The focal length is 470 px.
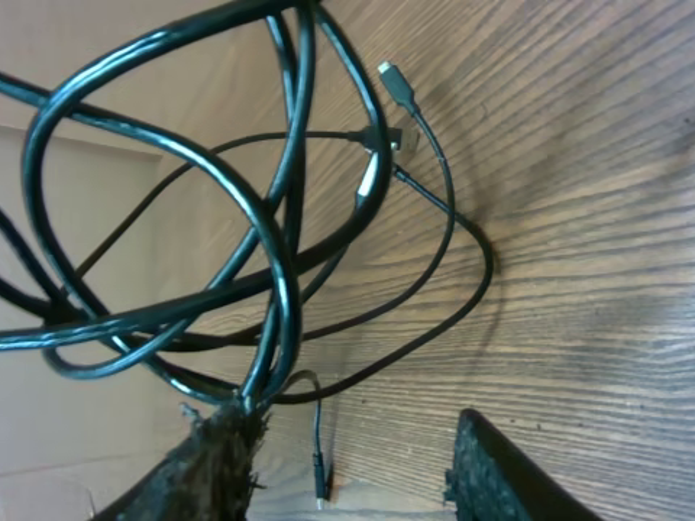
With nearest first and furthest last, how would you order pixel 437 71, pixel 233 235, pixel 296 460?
1. pixel 437 71
2. pixel 296 460
3. pixel 233 235

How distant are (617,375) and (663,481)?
0.04 m

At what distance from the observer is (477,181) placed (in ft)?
0.89

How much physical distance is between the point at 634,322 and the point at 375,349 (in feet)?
0.61

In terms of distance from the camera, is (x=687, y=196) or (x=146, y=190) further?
(x=146, y=190)

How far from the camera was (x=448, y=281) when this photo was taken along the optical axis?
287 millimetres

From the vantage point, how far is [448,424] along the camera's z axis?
0.928 ft

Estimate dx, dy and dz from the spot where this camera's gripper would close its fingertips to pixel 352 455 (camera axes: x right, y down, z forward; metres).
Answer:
(0.002, 0.118, 0.273)

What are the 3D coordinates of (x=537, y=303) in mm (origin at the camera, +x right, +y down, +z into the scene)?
(96, 22, 234)

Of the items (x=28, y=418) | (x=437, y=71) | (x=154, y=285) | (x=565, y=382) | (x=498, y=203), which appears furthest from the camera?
(x=154, y=285)

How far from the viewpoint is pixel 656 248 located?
188 millimetres

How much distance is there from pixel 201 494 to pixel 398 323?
0.877 ft

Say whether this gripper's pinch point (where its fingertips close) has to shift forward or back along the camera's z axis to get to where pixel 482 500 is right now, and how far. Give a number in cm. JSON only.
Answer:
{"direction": "back", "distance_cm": 2.0}

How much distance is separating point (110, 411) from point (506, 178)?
930mm

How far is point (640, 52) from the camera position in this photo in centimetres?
19.5

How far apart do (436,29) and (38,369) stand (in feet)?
3.02

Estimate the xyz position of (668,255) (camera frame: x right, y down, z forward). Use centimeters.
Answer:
(12.9, -0.2, 18.4)

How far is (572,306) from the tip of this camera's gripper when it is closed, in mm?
162

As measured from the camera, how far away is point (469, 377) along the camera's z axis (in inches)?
10.62

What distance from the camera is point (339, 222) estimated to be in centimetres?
39.6

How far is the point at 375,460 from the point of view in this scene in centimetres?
34.2

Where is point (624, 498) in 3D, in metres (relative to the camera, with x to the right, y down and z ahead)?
(0.118, 0.101, 0.196)

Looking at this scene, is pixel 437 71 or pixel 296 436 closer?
pixel 437 71

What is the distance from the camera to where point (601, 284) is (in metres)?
0.21

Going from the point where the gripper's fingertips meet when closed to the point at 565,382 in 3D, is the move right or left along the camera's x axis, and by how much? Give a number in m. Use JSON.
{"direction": "right", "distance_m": 0.101}

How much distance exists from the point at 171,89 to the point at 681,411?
31.79 inches
